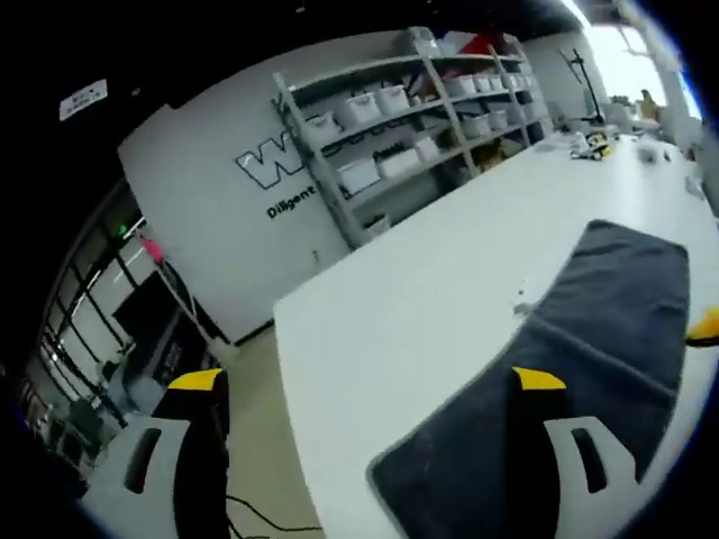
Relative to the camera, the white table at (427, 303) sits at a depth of 0.48 meters.
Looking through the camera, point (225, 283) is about 2.17 meters away.
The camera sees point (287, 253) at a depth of 2.45 meters.
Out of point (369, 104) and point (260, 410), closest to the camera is point (260, 410).
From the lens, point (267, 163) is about 2.14 meters away.
